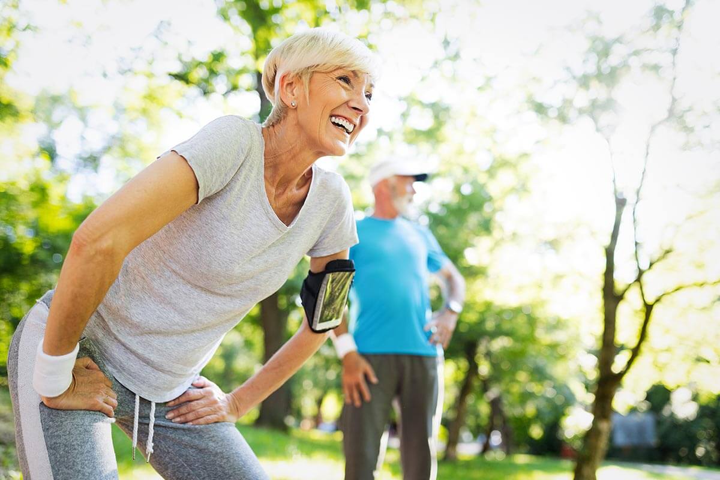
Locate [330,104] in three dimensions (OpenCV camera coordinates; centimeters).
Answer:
(-8, -37, 182)

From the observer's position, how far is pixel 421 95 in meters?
13.8

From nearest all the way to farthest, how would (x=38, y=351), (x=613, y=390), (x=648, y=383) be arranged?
(x=38, y=351)
(x=613, y=390)
(x=648, y=383)

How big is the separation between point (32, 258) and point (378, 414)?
541 inches

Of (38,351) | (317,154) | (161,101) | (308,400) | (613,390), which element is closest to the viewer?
(38,351)

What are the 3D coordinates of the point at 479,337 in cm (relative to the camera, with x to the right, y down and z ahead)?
(344, 280, 1934)

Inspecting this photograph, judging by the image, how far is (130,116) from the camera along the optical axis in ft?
46.6

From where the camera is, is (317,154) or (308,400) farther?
(308,400)

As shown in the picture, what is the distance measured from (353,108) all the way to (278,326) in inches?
553

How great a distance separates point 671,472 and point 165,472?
22.2 m

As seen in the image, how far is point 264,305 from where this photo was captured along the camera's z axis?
15719 millimetres

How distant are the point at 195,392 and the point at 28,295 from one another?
51.3 ft

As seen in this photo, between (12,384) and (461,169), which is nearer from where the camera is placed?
(12,384)

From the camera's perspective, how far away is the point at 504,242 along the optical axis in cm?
1659

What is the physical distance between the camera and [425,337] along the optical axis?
397 centimetres

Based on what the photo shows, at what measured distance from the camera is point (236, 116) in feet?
5.31

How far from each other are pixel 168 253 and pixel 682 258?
10431mm

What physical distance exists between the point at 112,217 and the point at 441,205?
15437 millimetres

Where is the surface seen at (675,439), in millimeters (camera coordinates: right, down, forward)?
(14239, 8992, 30359)

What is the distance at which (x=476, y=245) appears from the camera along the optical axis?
17016mm

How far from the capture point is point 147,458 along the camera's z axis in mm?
1839

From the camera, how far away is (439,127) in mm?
14234

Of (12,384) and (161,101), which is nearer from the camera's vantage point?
(12,384)
